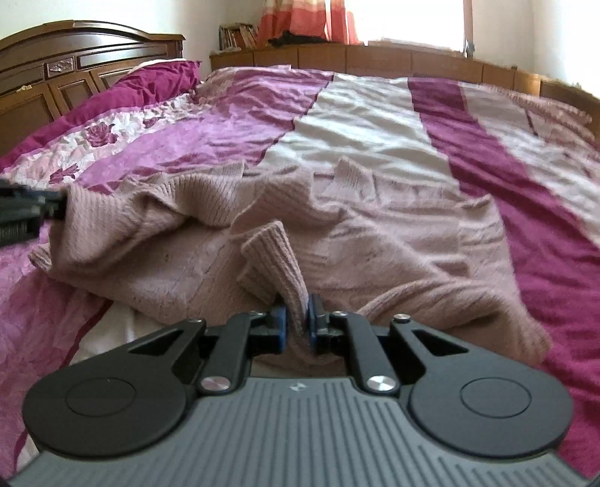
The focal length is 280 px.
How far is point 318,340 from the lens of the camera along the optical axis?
9.4 centimetres

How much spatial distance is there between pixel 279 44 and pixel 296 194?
2452mm

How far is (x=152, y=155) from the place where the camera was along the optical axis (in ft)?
1.612

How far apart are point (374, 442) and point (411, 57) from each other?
8.167ft

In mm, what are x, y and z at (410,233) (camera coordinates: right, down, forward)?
(97, -1, 232)

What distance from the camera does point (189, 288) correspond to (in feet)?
0.527

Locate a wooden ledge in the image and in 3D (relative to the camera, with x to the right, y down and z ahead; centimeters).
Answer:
(375, 56), at (62.5, -144.5, 189.1)

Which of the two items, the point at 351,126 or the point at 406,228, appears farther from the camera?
the point at 351,126

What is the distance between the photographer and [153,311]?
0.154 m

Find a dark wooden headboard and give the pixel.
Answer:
(75, 64)

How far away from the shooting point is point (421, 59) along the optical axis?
1808mm

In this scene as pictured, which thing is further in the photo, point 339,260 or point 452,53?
point 452,53

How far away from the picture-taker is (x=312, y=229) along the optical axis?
8.08 inches

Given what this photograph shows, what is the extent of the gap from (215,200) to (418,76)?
7.702 feet

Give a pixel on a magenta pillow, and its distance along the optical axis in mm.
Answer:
[150,86], 959 mm

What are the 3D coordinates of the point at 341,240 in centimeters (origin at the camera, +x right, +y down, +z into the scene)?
(3.1, 0.5, 20.3)

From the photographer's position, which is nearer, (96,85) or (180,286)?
(180,286)

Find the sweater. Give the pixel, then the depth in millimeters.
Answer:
[274, 259], 129 millimeters

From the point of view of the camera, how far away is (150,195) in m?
0.180

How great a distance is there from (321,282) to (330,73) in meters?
1.076

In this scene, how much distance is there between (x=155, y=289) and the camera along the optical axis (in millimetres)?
161
